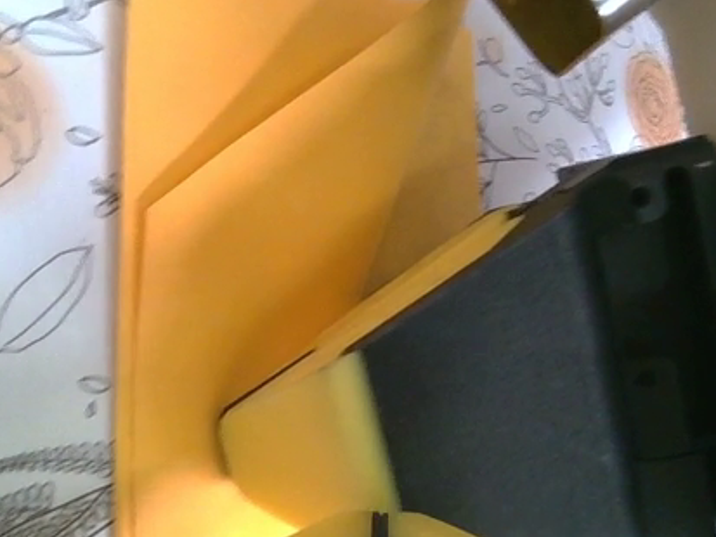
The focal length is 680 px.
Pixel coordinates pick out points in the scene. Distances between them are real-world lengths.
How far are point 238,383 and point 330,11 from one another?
81mm

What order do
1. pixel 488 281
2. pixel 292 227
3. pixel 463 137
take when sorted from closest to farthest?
pixel 488 281
pixel 292 227
pixel 463 137

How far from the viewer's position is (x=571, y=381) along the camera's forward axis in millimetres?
88

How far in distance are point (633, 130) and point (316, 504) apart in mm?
182

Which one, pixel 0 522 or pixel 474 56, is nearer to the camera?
pixel 0 522

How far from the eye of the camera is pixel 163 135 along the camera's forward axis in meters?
0.120

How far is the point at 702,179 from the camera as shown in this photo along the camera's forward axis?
9.1 centimetres

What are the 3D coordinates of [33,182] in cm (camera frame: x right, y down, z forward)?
(-5.0, -1.3, 10.6)

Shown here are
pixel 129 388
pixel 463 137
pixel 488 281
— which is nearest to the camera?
pixel 488 281

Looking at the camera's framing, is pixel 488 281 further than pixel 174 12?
No

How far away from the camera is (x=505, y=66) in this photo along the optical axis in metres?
0.186

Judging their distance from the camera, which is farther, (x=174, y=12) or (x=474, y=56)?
(x=474, y=56)

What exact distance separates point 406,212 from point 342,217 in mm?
20

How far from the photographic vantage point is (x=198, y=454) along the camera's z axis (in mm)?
116

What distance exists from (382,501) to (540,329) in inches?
1.26

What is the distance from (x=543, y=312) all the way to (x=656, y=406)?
0.076ft

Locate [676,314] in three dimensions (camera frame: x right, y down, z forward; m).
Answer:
(0.046, 0.007, 0.095)

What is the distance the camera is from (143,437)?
0.364 feet

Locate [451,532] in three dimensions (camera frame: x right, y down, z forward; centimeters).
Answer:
(1.1, 3.2, 8.1)

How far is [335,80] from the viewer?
0.143 m

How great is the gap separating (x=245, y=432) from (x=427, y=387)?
1.39 inches

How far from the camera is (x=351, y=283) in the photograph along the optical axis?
0.143m

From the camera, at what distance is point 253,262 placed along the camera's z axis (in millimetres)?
128
